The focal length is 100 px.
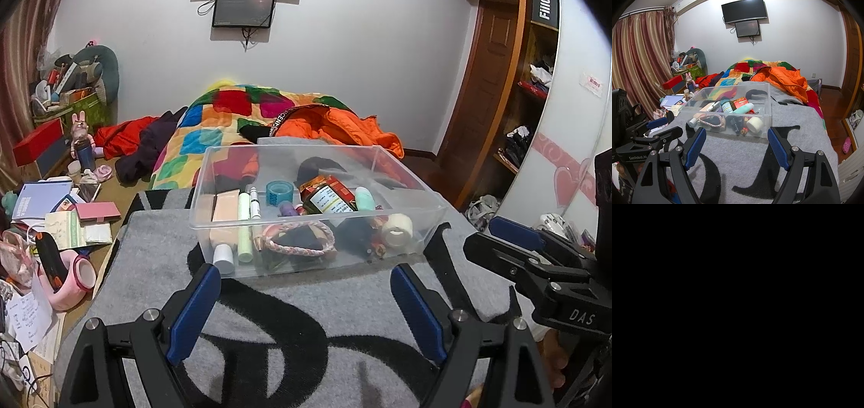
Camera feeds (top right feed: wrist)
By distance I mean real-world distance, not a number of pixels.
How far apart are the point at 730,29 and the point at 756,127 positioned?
182.3 centimetres

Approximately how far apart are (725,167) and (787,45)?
1839 millimetres

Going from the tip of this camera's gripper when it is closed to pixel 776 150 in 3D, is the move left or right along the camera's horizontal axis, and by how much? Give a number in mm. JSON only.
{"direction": "right", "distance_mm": 40}

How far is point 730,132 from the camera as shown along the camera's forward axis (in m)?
0.240

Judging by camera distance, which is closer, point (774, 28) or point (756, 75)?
point (756, 75)

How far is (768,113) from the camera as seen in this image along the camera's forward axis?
0.591ft

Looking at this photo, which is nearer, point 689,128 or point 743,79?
point 689,128

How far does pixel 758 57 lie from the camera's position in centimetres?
158.5

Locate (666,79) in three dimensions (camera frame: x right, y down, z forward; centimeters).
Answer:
(-139.9, -50.5, 155.9)

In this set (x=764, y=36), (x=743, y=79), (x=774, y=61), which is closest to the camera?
(x=743, y=79)

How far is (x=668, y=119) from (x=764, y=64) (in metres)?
1.000

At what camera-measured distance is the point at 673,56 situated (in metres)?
1.661

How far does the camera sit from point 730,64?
1814mm

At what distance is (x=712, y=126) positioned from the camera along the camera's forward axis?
24.7 centimetres

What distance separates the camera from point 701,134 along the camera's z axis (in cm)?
9.4

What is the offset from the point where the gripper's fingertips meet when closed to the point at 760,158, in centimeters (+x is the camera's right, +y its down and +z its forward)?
(5.0, 7.6, 4.6)

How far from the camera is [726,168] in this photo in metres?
0.164

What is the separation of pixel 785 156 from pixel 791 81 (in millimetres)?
560

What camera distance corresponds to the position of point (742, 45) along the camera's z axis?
59.79 inches

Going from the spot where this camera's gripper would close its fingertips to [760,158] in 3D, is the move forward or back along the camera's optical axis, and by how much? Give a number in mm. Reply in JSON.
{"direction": "forward", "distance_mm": 45}

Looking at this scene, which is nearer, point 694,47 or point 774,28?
point 774,28

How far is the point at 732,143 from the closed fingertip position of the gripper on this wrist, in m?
0.108

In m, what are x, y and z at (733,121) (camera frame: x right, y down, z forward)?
(-0.005, 0.040, 0.212)

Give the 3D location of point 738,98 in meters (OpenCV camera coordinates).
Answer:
(0.009, -0.022, 0.358)

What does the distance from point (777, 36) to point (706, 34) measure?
1.323 m

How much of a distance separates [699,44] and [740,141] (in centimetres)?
209.5

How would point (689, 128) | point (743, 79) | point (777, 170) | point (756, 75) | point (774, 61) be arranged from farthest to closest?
1. point (774, 61)
2. point (743, 79)
3. point (756, 75)
4. point (689, 128)
5. point (777, 170)
